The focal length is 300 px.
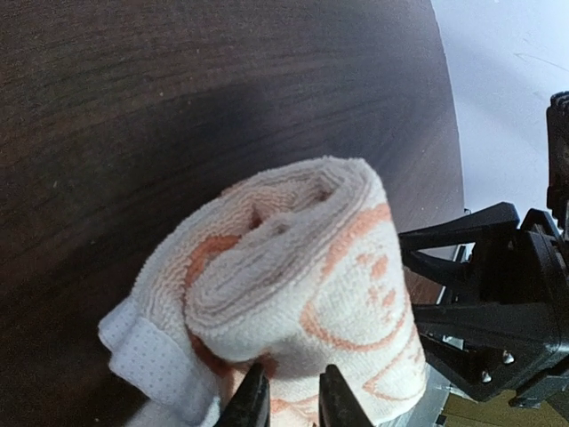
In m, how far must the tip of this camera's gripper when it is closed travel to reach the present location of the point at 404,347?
0.04

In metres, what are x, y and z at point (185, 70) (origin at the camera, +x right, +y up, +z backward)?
(-0.037, 0.053, -0.090)

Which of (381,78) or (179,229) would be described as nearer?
(179,229)

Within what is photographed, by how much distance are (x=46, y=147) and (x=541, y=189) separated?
667 millimetres

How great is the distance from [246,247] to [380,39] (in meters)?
0.21

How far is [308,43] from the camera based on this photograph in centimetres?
13.8

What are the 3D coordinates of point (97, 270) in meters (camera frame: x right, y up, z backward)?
(-0.057, -0.014, -0.074)

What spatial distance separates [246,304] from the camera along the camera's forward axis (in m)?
0.07

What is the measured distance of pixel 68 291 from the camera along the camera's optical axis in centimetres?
6.7

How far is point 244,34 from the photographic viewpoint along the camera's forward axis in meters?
0.11

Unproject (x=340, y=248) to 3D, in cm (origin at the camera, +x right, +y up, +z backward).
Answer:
(1.2, -0.6, -7.2)

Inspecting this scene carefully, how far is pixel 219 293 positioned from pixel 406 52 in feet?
0.96

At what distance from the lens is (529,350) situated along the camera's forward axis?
85 millimetres

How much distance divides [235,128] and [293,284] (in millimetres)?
69

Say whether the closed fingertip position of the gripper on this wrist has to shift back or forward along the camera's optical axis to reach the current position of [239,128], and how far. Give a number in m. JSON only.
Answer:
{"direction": "forward", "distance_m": 0.018}

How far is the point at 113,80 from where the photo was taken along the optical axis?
2.85 inches

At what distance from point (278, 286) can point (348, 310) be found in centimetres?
2.2

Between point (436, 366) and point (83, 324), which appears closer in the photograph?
point (83, 324)

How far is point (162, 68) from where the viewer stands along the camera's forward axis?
84 mm

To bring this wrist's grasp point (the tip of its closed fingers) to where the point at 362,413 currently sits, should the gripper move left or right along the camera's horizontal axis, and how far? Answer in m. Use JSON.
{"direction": "right", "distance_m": 0.016}

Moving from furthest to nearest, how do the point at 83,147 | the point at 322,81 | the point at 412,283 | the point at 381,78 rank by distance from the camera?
the point at 412,283
the point at 381,78
the point at 322,81
the point at 83,147

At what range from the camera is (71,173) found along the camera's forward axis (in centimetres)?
6.7

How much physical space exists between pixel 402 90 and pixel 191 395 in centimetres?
26.9

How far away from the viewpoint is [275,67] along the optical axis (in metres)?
0.12

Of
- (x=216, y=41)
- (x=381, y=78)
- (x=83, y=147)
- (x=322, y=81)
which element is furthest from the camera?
(x=381, y=78)

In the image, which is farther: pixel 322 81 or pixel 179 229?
pixel 322 81

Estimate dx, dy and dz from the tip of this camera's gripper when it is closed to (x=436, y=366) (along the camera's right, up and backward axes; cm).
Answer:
(7.0, -1.7, -3.1)
